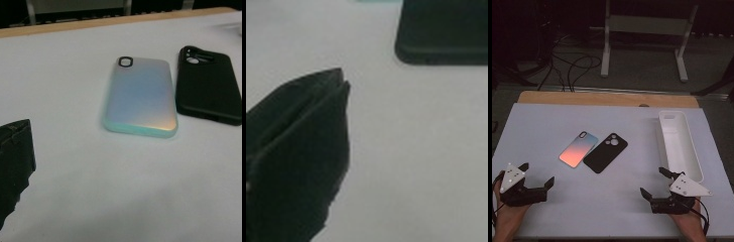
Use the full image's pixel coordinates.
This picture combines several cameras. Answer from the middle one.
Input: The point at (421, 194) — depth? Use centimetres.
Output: 20.9 cm
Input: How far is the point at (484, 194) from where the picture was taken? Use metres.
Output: 0.203 m
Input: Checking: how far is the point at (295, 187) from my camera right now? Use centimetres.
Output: 7.8 cm
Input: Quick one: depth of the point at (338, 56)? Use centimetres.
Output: 29.0 cm
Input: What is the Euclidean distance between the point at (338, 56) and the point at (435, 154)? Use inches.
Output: 3.9 in
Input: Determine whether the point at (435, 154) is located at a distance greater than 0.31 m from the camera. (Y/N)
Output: N
